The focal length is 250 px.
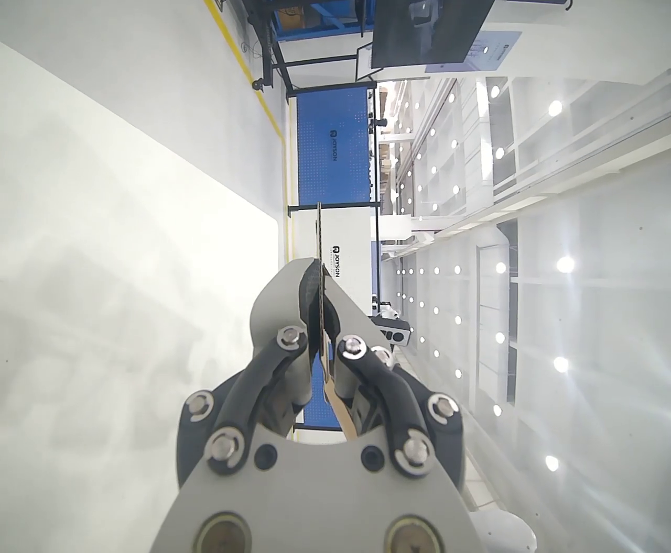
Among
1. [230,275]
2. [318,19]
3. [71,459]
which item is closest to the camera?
[71,459]

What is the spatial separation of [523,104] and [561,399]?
4813 mm

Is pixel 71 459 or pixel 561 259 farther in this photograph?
pixel 561 259

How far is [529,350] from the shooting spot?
14.365 feet

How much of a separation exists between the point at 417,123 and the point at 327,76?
11.859 ft

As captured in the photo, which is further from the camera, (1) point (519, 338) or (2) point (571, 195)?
(1) point (519, 338)

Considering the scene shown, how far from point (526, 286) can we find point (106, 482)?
5859 millimetres

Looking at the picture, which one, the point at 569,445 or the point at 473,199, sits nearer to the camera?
the point at 569,445

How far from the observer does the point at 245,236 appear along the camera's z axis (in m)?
0.520

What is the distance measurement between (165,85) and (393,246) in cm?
641.7

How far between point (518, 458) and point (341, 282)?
16.225 ft

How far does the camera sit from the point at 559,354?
3.884 metres

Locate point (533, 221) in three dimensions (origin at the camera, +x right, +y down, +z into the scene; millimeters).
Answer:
(3829, -1073, 4320)

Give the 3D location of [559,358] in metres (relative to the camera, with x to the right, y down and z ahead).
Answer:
(3.916, 1.272, 3.880)

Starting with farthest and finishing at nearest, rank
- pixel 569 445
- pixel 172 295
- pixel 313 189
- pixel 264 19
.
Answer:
pixel 569 445 → pixel 313 189 → pixel 264 19 → pixel 172 295

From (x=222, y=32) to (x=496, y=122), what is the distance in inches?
194.93

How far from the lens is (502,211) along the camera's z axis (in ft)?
14.654

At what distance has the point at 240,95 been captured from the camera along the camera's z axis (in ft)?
6.068

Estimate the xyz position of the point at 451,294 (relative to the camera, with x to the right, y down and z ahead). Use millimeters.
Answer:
(3307, 330, 6269)

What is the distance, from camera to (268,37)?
1.883 meters

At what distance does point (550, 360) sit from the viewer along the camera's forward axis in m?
4.019

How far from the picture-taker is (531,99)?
3585 millimetres

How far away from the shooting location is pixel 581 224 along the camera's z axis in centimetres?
354.6
